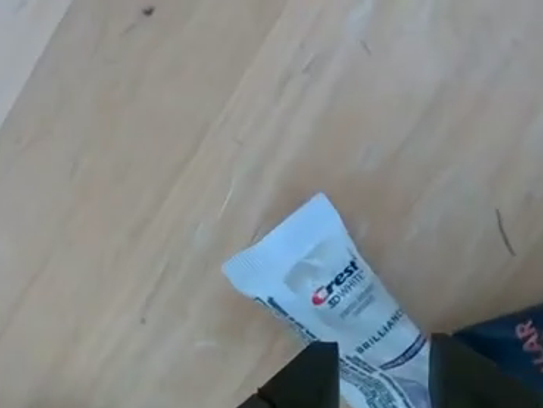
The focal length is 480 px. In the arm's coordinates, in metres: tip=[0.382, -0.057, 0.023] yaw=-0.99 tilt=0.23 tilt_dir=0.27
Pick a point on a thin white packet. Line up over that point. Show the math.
Thin white packet: at (302, 271)
Where the gripper would land: (373, 333)
Offset right in the image ≈ -0.018 m
Offset up in the image ≈ 0.017 m
Image right, in the arm's axes = (cos(yaw), sin(yaw)) = (cos(-0.99), sin(-0.99)) = (0.549, -0.836)
Image up, in the arm's axes = (-sin(yaw), cos(yaw)) = (0.836, 0.549)
Move = offset right × image right + offset up × image up = -0.018 × (0.549, -0.836) + 0.017 × (0.836, 0.549) = (0.004, 0.024) m
Goal = tip + move = (0.382, -0.057) + (0.004, 0.024) = (0.386, -0.033) m
Distance to move = √(0.004² + 0.024²) = 0.024 m
Lined up already (within 0.02 m)? 0.024 ≥ 0.02, so no
